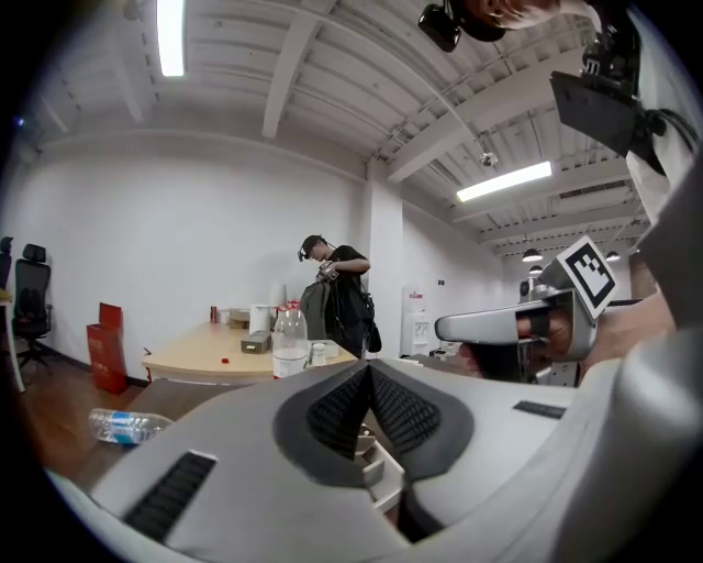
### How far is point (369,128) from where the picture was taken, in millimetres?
1513 millimetres.

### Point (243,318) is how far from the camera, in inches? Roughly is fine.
44 inches.

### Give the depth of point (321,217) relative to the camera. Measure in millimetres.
1776 millimetres.

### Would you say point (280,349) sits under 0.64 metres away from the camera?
Yes.

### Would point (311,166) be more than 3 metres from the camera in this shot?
No.

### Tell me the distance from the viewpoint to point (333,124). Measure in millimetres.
1472 millimetres.

